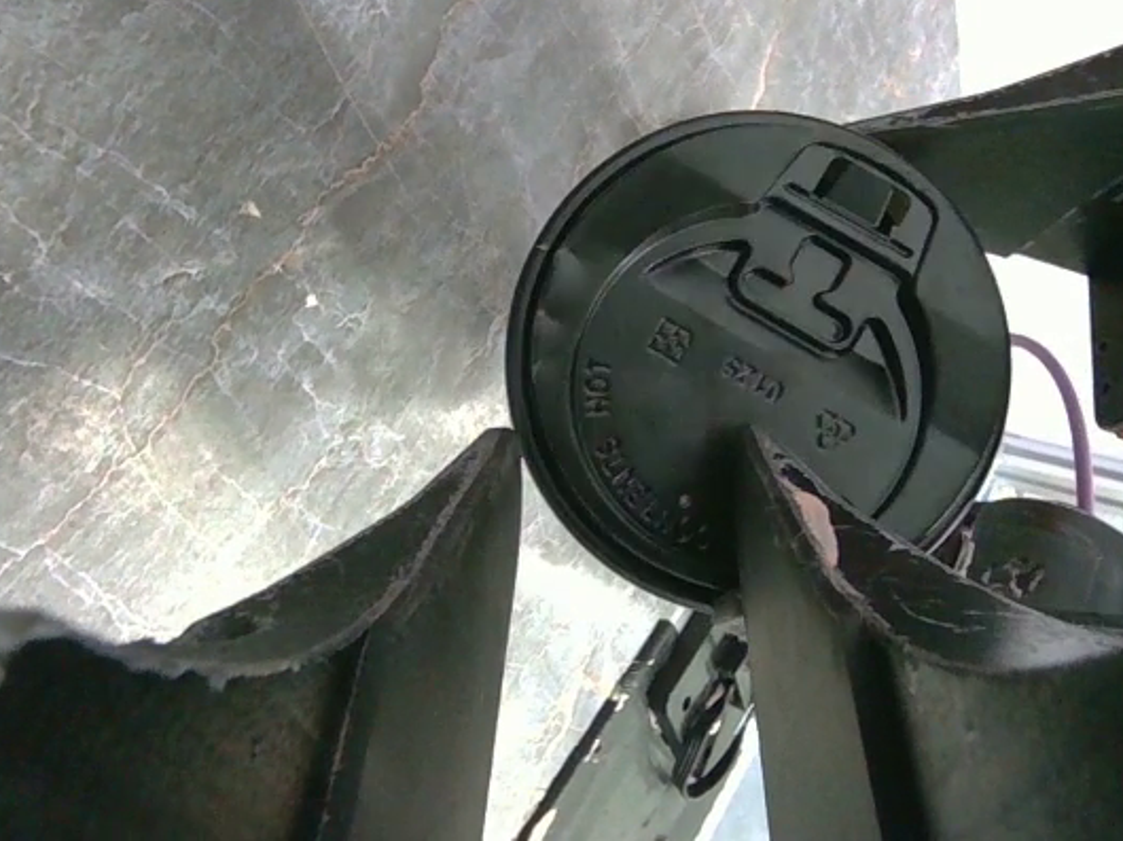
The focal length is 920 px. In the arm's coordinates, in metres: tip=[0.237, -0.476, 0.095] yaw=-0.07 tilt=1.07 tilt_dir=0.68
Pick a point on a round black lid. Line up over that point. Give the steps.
Round black lid: at (763, 356)
Going straight down, the gripper lands at: (623, 449)
Gap right in the image: about 0.023 m
Gap up in the image: about 0.013 m
Image right, in the arm's axes = (cos(yaw), sin(yaw)) = (cos(-0.07), sin(-0.07)) = (0.998, -0.070)
Image up, in the arm's axes = (-sin(yaw), cos(yaw)) = (0.070, 0.998)
Move = gap right * image right + gap up * image up = 0.023 * (0.998, -0.070) + 0.013 * (0.070, 0.998) = (0.024, 0.011) m
Goal = tip + move = (0.237, -0.476) + (0.024, 0.011) = (0.261, -0.465) m
Length of the move = sqrt(0.024^2 + 0.011^2) = 0.026 m
Lined up before the move (within 0.02 m)? 0.026 >= 0.02, so no
